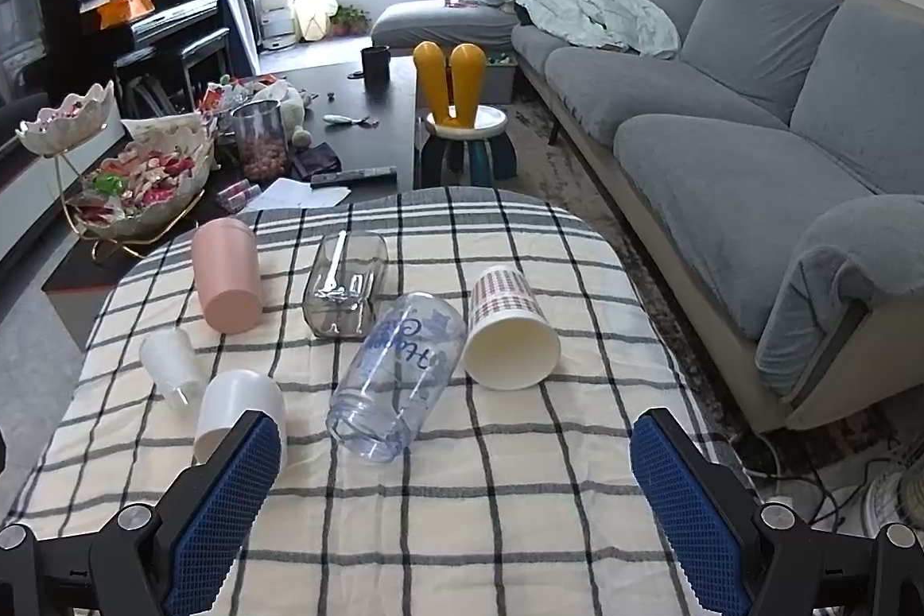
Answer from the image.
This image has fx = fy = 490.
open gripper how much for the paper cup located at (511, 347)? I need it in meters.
~0.065 m.
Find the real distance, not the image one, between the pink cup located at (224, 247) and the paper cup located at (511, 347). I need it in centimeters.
~29.1 cm.
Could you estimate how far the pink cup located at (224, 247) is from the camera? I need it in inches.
~17.4 in.
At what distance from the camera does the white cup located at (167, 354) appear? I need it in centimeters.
~35.8 cm.
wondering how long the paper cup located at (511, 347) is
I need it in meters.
~0.098 m.
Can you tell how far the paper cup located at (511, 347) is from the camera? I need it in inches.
~14.2 in.
